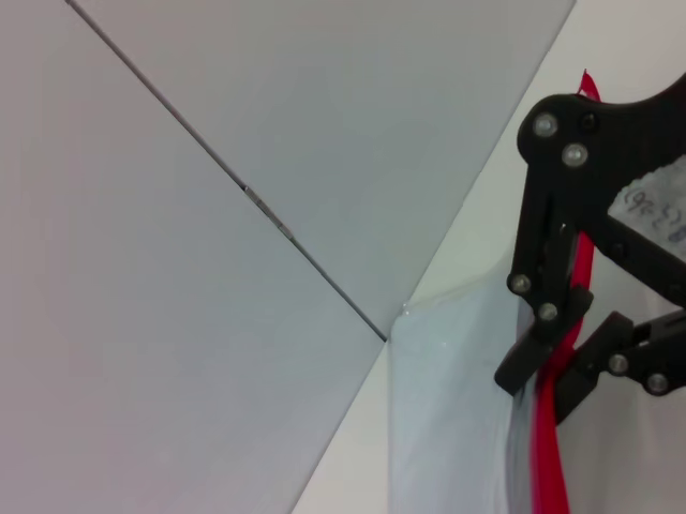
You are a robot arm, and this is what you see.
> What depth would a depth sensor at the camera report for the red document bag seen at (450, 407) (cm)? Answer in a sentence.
The red document bag seen at (450, 407) sits about 41.4 centimetres away.
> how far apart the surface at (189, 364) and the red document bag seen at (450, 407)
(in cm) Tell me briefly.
roughly 16.5 centimetres
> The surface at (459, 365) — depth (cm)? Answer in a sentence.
The surface at (459, 365) sits about 43.2 centimetres away.
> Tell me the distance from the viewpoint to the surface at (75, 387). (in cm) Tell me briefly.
33.5 centimetres, roughly.
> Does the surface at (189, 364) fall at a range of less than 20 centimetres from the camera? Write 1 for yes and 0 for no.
0
